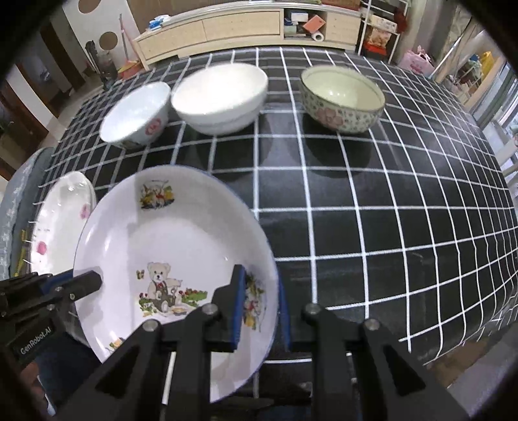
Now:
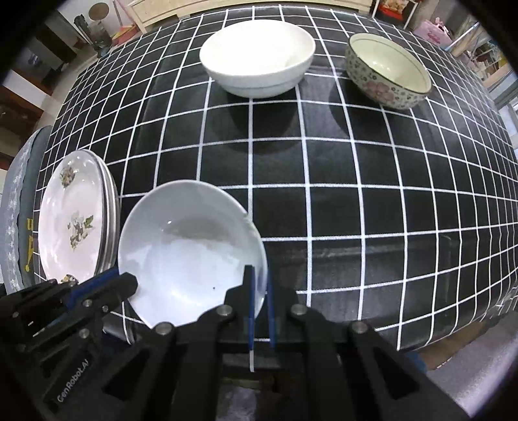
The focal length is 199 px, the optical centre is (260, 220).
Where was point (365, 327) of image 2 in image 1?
on the gripper
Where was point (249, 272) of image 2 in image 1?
on the gripper
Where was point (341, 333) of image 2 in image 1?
on the gripper
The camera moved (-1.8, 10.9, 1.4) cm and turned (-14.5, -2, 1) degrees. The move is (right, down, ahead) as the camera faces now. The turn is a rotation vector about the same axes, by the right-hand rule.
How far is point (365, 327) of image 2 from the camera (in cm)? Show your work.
In image 1: it moves with the camera, so can't triangulate
Depth ≈ 6.2 cm
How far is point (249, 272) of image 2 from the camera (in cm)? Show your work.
In image 1: it moves with the camera, so can't triangulate
Depth ≈ 11.0 cm
